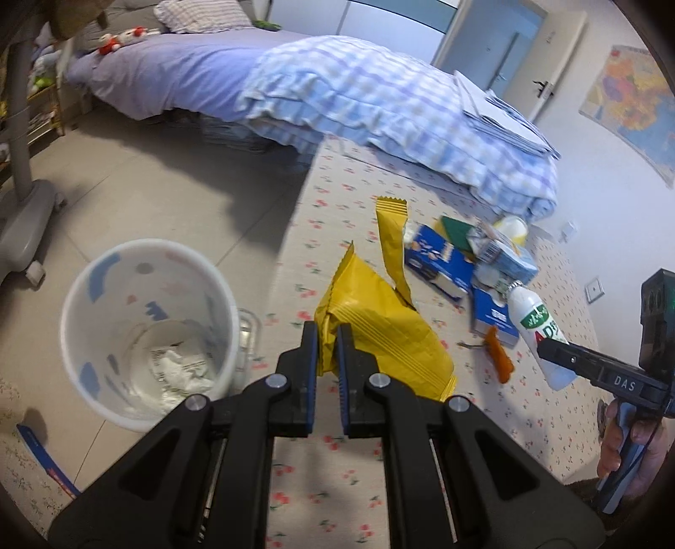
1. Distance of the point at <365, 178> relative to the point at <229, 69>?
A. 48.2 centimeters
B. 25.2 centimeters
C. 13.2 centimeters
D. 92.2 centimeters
A
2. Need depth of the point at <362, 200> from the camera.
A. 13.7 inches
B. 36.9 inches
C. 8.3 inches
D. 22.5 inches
A
